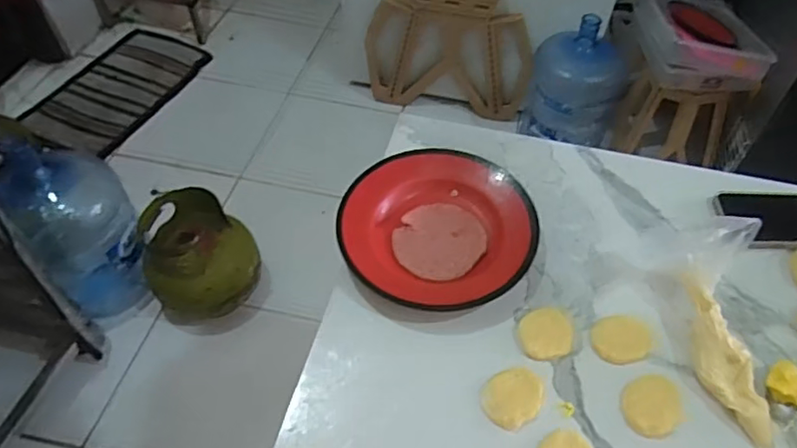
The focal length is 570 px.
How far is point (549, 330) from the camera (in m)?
0.573
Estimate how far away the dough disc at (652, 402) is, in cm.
53.7
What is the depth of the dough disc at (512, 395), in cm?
52.9
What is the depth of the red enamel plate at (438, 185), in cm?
62.6
